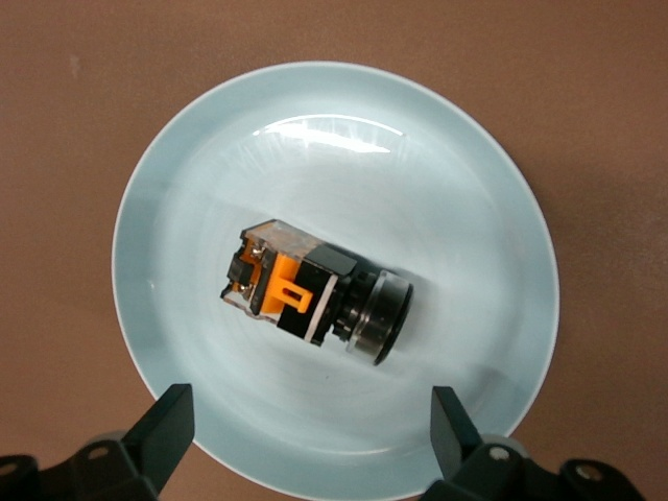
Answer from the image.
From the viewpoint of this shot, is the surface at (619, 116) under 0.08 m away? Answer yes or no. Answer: no
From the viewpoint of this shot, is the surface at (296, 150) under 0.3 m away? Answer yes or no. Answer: yes
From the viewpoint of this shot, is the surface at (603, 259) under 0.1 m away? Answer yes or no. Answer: no
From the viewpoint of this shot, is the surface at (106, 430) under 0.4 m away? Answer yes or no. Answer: yes
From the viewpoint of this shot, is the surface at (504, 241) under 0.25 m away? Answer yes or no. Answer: yes
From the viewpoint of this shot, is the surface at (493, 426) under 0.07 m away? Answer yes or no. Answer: no
